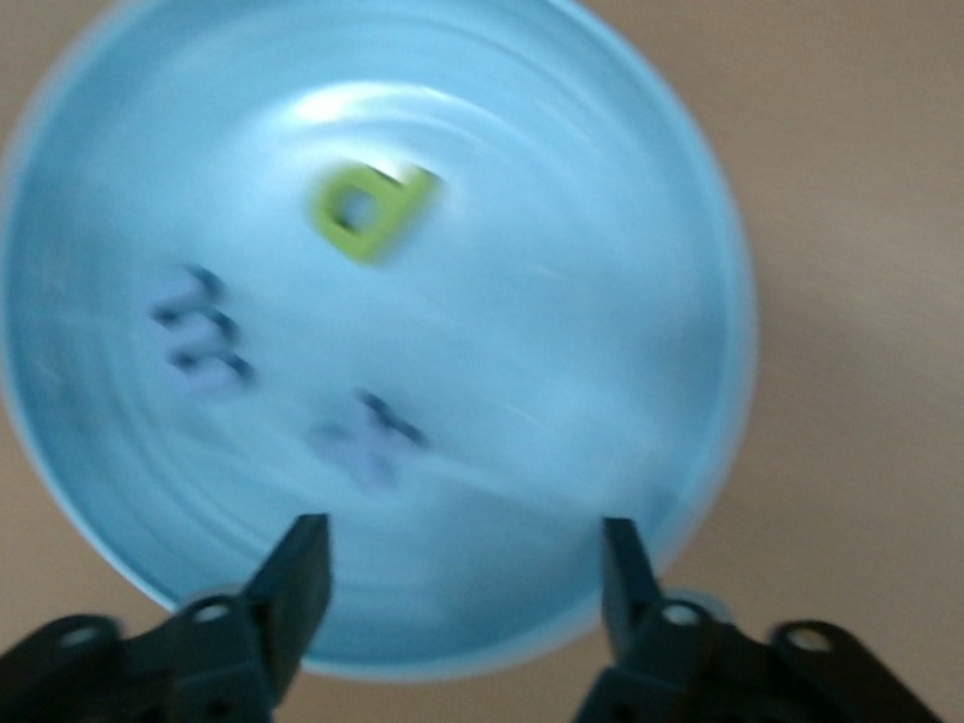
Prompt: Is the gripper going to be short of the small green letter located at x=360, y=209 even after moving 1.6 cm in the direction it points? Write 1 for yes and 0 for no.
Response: 1

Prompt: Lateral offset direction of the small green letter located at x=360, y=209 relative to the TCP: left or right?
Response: left

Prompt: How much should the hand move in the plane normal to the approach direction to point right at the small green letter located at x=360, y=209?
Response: left by 3.0 cm; up by 9.0 cm

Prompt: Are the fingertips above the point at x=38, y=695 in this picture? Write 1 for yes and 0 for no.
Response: 1

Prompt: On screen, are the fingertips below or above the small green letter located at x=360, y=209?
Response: below

